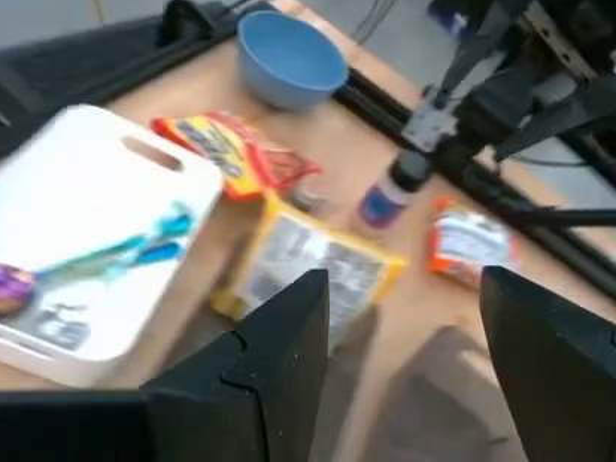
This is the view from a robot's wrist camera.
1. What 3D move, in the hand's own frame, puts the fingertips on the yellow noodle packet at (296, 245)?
left 0.058m, down 0.106m and forward 0.242m
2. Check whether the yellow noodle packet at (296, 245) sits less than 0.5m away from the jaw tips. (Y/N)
Y
